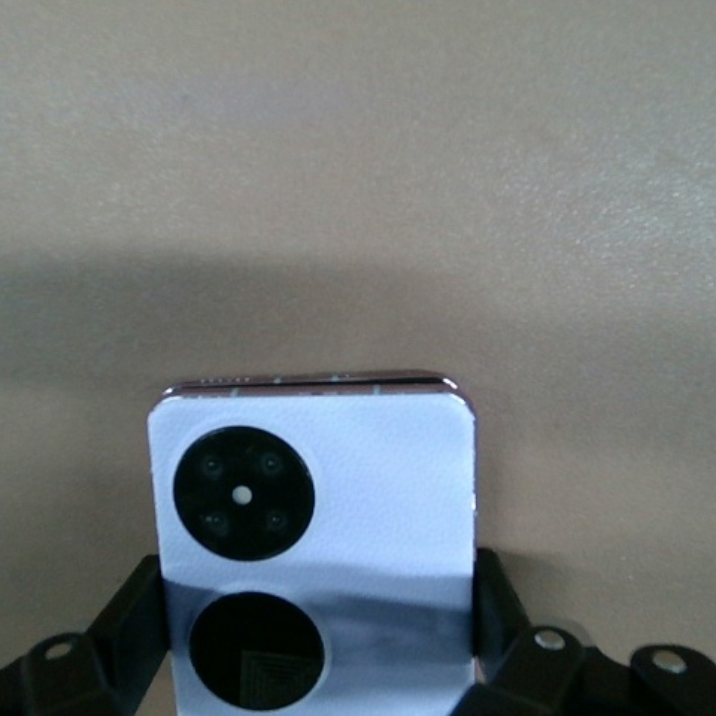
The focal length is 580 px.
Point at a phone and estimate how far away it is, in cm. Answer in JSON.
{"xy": [315, 495], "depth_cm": 12.9}
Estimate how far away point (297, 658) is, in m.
0.134
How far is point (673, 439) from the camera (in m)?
0.135
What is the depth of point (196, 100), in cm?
13.1
